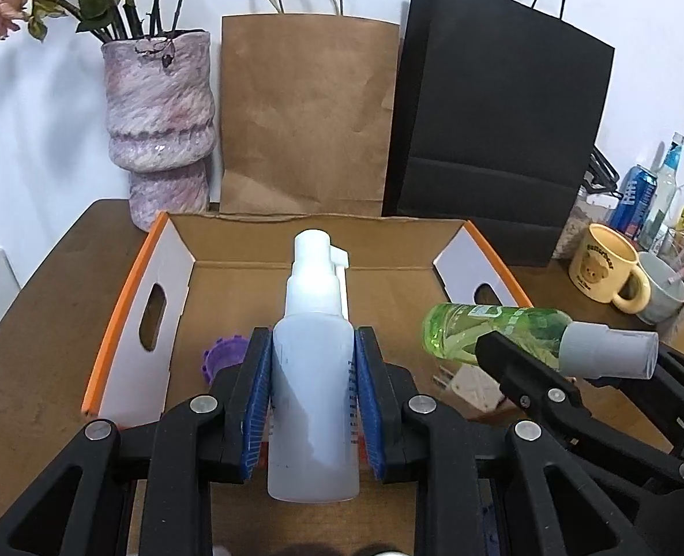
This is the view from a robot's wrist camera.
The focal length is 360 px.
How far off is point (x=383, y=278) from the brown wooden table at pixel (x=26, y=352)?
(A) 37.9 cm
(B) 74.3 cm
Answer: (A)
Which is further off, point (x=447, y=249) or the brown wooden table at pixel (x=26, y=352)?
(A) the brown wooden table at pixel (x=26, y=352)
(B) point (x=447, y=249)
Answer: (B)
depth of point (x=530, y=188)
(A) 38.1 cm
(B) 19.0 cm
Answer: (A)
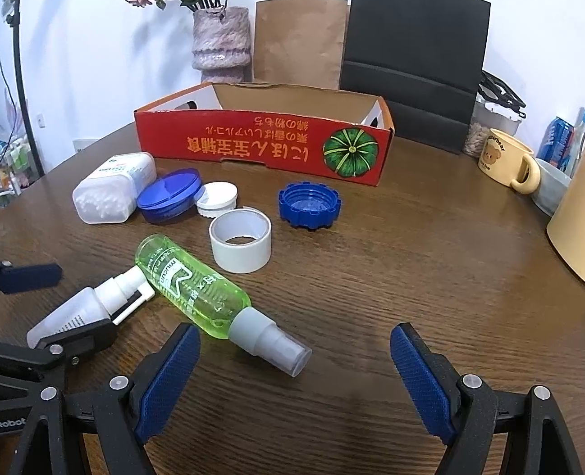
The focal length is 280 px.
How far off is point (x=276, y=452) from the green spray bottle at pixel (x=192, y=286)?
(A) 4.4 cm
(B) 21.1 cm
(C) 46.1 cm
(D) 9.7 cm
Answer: (D)
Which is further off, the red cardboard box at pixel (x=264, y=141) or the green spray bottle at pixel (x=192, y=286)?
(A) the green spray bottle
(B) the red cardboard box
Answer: (B)
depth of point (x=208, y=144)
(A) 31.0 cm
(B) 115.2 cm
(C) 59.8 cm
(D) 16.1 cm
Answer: (A)
